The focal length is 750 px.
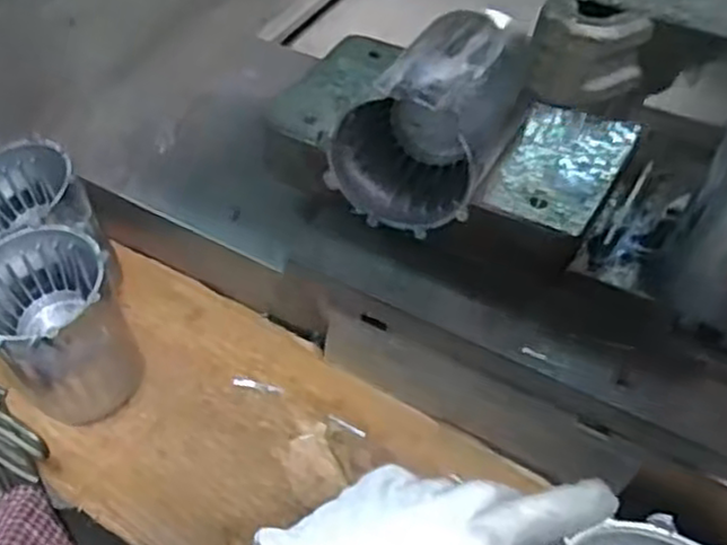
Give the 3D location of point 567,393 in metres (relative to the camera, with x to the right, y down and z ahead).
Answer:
(0.113, 0.074, 0.477)

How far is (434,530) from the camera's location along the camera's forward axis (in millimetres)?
349

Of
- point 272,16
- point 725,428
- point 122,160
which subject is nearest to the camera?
point 725,428

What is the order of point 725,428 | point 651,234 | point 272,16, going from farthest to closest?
1. point 272,16
2. point 651,234
3. point 725,428

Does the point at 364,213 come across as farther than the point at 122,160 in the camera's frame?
No

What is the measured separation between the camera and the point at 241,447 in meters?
0.504

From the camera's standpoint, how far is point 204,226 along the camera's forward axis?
583 millimetres

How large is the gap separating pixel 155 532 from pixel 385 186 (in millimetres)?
273

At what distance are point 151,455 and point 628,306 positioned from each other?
312mm

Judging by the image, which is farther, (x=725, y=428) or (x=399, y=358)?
(x=399, y=358)

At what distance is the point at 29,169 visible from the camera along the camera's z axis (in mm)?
548

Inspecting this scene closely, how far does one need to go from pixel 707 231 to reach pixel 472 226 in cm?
12.2

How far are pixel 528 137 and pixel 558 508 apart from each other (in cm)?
26.8

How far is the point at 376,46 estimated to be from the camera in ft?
2.010

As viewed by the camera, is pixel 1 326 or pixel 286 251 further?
pixel 286 251

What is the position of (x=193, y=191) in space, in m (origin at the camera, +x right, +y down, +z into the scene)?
(-0.141, -0.065, 0.609)

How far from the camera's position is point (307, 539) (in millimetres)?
358

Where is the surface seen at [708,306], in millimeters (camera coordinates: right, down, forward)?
(180, 24, 472)

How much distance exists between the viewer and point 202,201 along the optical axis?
1.965 feet

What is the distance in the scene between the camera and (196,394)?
533 millimetres

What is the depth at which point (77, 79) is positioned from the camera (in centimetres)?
65.4

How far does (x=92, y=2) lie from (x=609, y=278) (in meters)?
0.458

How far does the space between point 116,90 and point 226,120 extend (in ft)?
0.367
